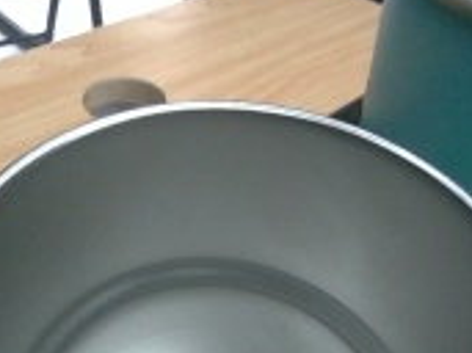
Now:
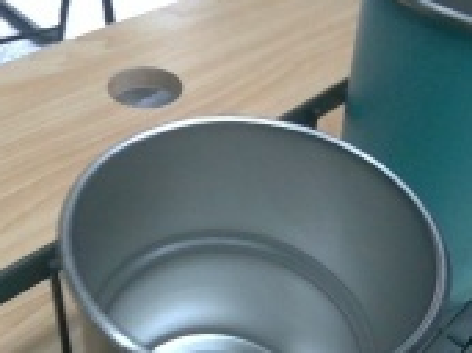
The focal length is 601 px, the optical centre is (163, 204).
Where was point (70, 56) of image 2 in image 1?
[45, 63]
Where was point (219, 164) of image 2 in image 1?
[195, 214]
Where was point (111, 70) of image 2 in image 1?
[88, 80]
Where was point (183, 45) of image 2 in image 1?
[168, 55]
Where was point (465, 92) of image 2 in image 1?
out of view
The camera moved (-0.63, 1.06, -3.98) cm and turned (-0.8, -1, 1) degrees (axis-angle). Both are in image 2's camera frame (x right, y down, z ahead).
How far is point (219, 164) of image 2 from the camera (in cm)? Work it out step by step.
Same point in image 1: (195, 214)
Lens distortion: small
Corrected for the turn = (195, 214) rotated by (0.8, 1, -1) degrees = (206, 205)
Disparity in y = 205 − 164 = 41 px
Pixels from centre = 205 − 204 = 1 px
Depth = (focal length × move down − pixels from centre × move ahead) / disparity = (601 × 1.06 − 1 × (-3.98)) / 41 = (637.06 − (-3.98)) / 41 = 641.04 / 41 = 15.6 cm
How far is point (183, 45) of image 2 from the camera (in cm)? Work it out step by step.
Same point in image 1: (168, 55)
Lens distortion: small
Corrected for the turn = (168, 55) rotated by (0.8, 1, -1) degrees = (176, 46)
Disparity in x = 176 − 183 = -7 px, too small to triangulate
Estimated depth ≈ 43.8 cm
